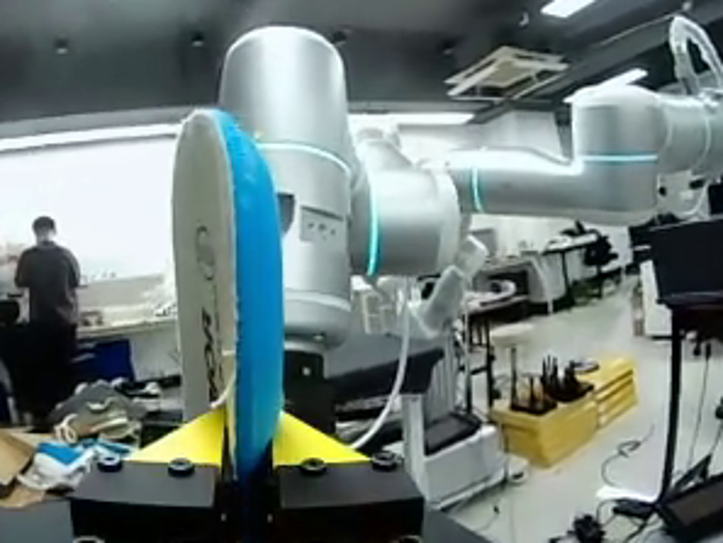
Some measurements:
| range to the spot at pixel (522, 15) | 4.75 m |
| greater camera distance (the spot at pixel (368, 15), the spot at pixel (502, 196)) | the spot at pixel (368, 15) |
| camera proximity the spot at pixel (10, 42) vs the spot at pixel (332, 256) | the spot at pixel (332, 256) |
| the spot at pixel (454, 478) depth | 1.89 m |
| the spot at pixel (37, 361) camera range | 2.84 m |
